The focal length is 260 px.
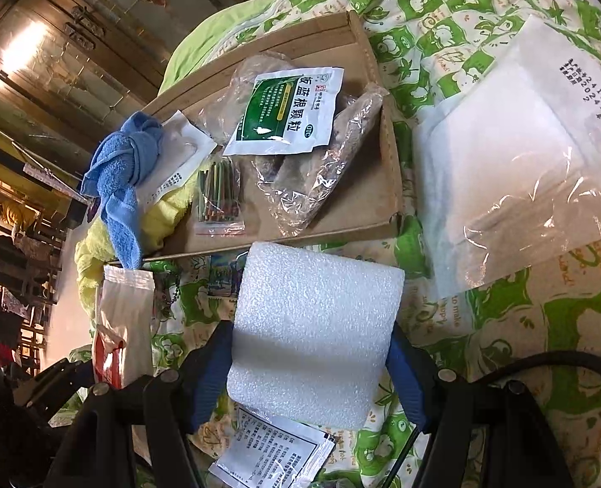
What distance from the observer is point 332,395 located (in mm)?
97

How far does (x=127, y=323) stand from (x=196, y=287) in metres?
0.076

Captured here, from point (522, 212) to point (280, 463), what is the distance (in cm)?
19.3

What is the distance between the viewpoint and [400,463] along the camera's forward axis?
10.1 cm

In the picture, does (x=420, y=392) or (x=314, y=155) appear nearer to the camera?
(x=420, y=392)

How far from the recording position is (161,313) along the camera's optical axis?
20.6 cm

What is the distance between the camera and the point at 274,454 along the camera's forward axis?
12.5 cm

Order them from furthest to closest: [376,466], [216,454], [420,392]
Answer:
1. [216,454]
2. [376,466]
3. [420,392]

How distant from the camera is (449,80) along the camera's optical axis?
121 mm

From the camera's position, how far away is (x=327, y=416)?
3.76 inches

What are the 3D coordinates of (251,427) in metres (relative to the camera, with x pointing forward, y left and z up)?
(0.136, 0.033, -0.120)

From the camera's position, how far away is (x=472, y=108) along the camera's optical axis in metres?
0.102

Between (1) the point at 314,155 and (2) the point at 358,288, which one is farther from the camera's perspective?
(1) the point at 314,155

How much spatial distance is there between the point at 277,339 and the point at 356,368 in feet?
0.117

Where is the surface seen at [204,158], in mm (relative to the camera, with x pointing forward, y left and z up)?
(197, 80, 71)

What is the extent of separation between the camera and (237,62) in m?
0.216

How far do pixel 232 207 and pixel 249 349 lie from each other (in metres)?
0.109

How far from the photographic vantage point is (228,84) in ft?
0.792

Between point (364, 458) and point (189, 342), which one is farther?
point (189, 342)

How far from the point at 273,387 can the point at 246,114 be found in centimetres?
16.0

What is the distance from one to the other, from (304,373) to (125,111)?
170.1 cm

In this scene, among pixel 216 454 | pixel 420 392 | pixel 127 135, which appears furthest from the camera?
pixel 127 135

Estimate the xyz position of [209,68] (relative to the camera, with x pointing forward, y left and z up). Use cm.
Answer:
(22.0, 10.0, 19.1)
